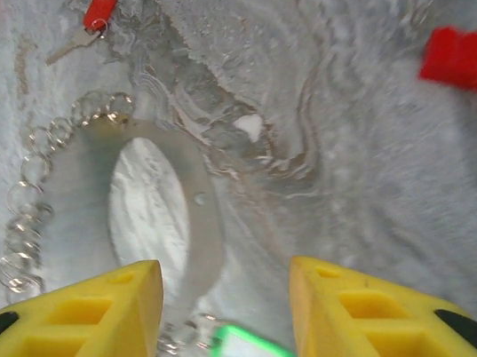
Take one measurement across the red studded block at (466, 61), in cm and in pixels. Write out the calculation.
Real size ≈ 3.6 cm
Edges: (461, 87), (472, 32)
Apparent size = √((472 - 461)² + (87 - 32)²) = 56 px
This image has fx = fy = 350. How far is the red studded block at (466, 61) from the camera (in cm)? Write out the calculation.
Depth = focal length · real size / apparent size = 350 · 3.6 / 56 = 22.5 cm
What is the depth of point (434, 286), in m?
0.184
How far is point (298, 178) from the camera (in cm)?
22.0
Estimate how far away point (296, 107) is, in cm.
24.3
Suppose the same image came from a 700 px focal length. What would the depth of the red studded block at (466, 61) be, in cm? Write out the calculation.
Depth = focal length · real size / apparent size = 700 · 3.6 / 56 = 45.0 cm
